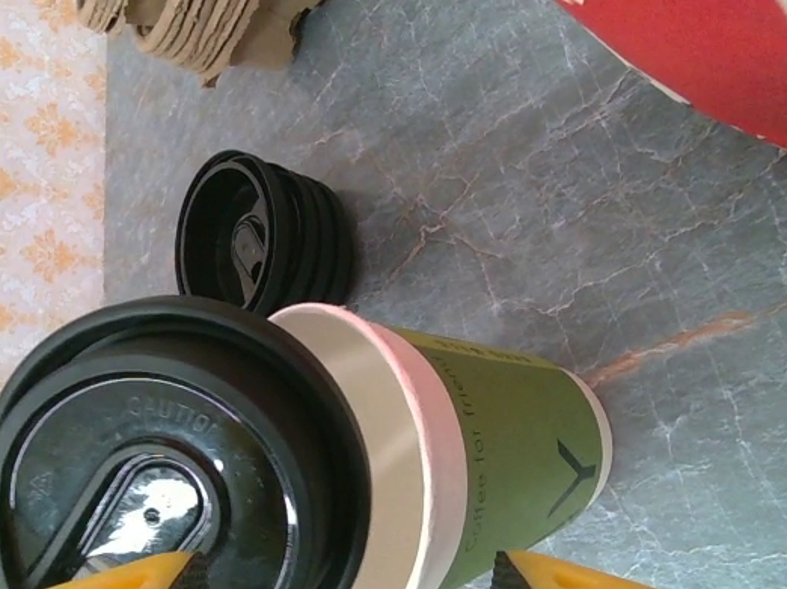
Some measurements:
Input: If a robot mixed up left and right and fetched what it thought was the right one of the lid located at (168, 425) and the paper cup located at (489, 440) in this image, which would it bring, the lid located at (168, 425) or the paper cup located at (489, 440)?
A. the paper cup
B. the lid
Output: B. the lid
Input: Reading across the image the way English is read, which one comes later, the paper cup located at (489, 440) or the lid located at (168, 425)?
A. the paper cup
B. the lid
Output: A. the paper cup
